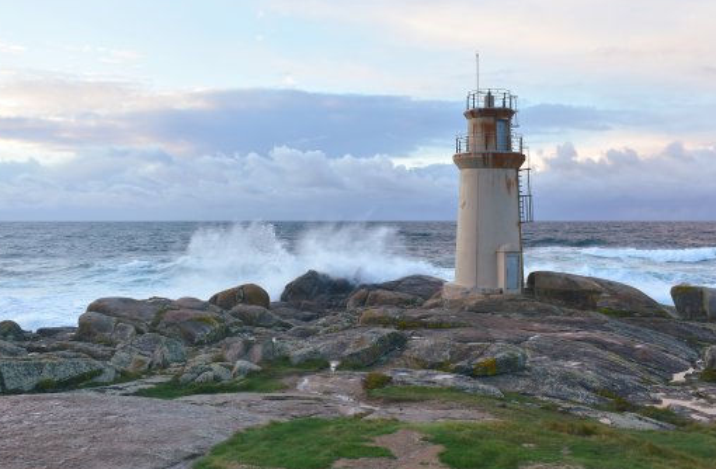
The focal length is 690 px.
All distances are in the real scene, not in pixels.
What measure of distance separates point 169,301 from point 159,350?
50.8 ft

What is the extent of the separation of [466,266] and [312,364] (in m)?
12.3

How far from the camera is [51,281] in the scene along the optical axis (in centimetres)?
5984

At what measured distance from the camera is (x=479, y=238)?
3031 centimetres

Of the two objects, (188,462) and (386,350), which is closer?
(188,462)

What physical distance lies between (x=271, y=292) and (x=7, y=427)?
43.4 m

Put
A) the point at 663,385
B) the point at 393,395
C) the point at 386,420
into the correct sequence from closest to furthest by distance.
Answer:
the point at 386,420 → the point at 393,395 → the point at 663,385

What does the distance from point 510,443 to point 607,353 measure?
36.7 ft

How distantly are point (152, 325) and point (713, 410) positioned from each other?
22185 mm

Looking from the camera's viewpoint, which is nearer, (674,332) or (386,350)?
(386,350)

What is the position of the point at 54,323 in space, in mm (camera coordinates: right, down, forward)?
(-17781, 5232, 41256)

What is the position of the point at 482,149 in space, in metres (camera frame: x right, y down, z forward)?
(5.45, -3.72, 30.20)

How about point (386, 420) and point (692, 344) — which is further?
point (692, 344)

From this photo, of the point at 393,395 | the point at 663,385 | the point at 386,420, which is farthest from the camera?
the point at 663,385

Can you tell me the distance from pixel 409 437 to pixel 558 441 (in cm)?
265

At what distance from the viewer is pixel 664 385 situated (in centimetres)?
1974

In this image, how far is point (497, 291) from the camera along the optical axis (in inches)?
1192

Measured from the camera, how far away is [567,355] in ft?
68.7

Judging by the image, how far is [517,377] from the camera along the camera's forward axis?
1893cm

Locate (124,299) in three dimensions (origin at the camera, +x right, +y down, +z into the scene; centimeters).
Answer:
(-1153, 323, 3468)

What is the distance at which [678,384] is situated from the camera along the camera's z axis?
20.1 m

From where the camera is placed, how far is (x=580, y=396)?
17.8 m

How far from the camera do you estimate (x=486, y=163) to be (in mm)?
29981
